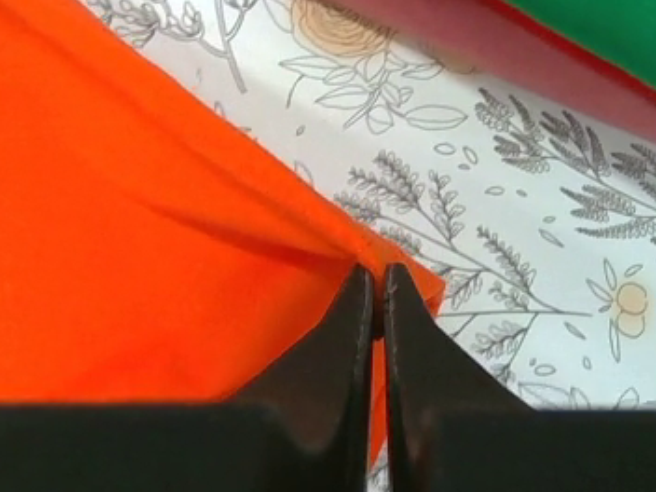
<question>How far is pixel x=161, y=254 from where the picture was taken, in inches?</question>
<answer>Approximately 8 in.</answer>
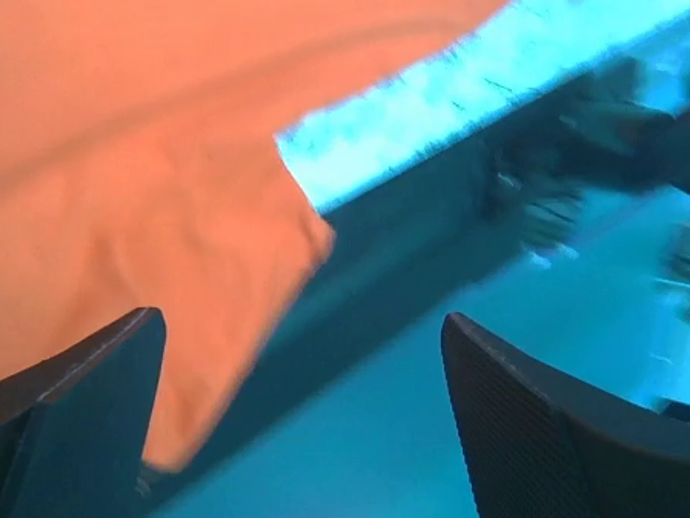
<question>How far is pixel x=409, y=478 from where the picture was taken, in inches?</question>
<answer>Approximately 20 in.</answer>
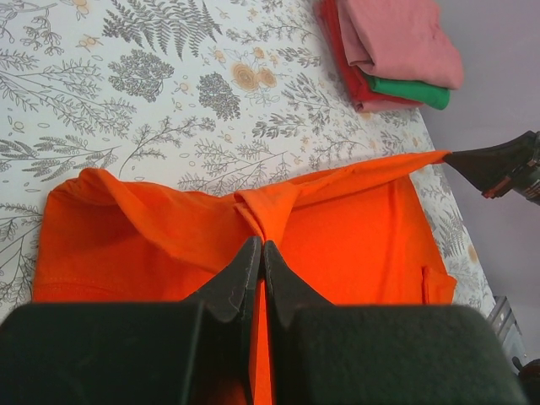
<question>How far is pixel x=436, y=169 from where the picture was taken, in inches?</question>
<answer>Approximately 28 in.</answer>
